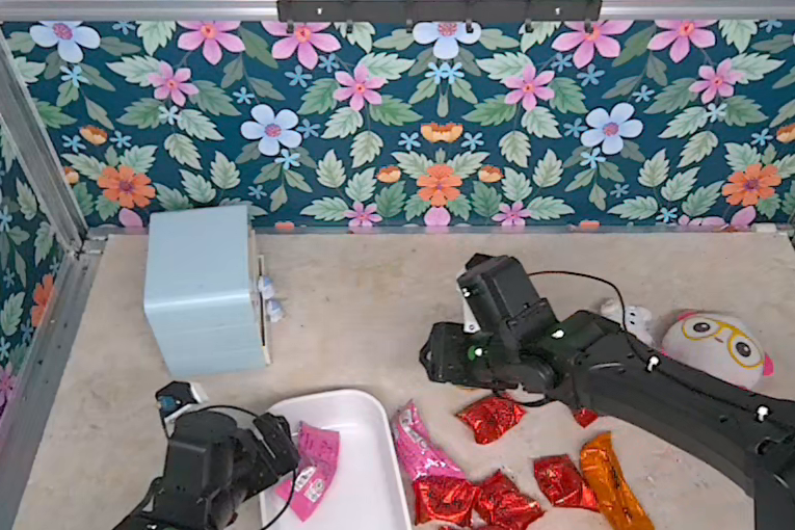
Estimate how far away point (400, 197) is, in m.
1.220
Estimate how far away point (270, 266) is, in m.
1.177
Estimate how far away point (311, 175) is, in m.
1.180
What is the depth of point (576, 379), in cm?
64.6
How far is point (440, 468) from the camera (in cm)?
93.2
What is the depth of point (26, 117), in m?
1.075
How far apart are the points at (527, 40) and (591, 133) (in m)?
0.187
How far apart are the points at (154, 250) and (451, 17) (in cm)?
48.3
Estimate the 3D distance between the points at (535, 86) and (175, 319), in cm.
58.5
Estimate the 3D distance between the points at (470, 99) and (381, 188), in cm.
20.7
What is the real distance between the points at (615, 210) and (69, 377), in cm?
86.5
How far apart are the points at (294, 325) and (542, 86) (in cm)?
49.2
